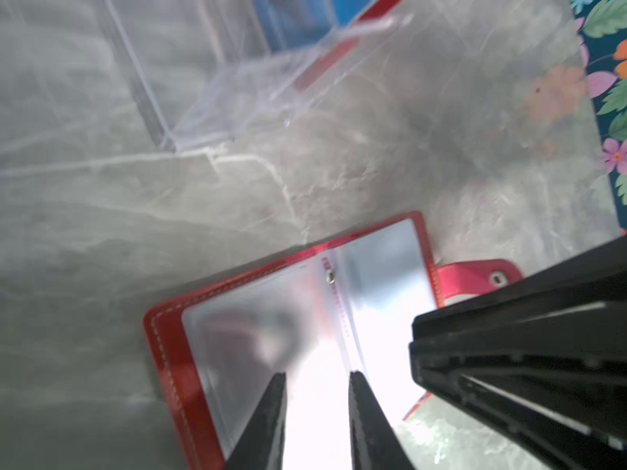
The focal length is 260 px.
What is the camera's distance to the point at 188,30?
119 mm

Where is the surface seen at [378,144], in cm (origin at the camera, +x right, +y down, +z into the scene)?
(4.2, -5.5, 16.8)

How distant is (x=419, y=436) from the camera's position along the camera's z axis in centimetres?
16.4

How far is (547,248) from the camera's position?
271 mm

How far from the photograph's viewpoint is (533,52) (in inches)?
12.27

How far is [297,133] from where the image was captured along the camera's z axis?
141mm

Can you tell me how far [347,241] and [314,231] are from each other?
2.1 centimetres

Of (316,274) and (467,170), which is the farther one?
(467,170)

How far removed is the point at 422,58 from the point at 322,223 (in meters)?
0.157

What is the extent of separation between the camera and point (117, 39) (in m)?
0.106

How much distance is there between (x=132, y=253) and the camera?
10.3 cm

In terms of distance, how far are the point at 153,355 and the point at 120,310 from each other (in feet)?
0.066

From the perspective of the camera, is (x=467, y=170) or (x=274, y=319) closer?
(x=274, y=319)

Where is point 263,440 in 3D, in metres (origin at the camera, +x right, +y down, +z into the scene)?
(-0.012, 0.047, 0.064)

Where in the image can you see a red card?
(319,67)

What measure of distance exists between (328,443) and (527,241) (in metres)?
0.254

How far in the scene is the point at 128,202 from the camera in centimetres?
10.4

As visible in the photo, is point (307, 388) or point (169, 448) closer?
point (169, 448)
